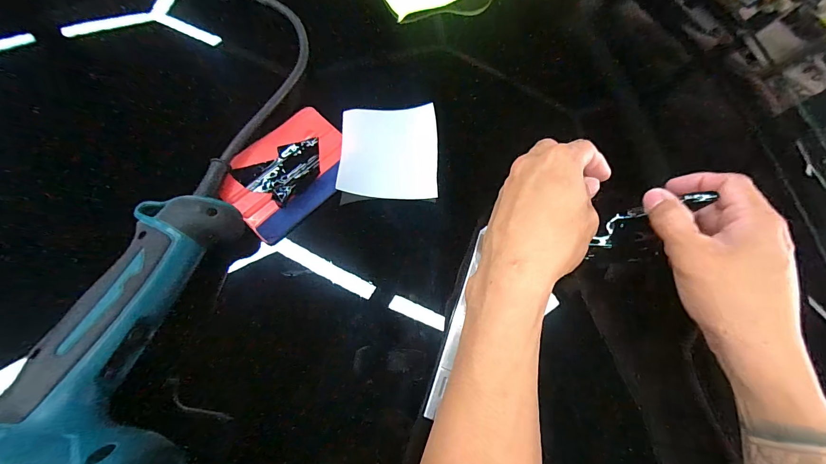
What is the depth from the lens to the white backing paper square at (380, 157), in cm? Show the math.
Edge pixels: (340, 151), (438, 151)
Real size across the view ≈ 7.6 cm
Size in the image = 438 − 340 = 98 px
Focal length ≈ 360 px
Distance from the camera = focal length × real size / size in the image = 360 × 7.6 / 98 = 27.9 cm
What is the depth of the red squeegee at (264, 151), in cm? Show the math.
Edge pixels: (242, 217), (340, 132)
Real size across the view ≈ 9.8 cm
Size in the image = √((340 − 242)² + (217 − 132)²) = 130 px
Distance from the camera = focal length × real size / size in the image = 360 × 9.8 / 130 = 27.1 cm
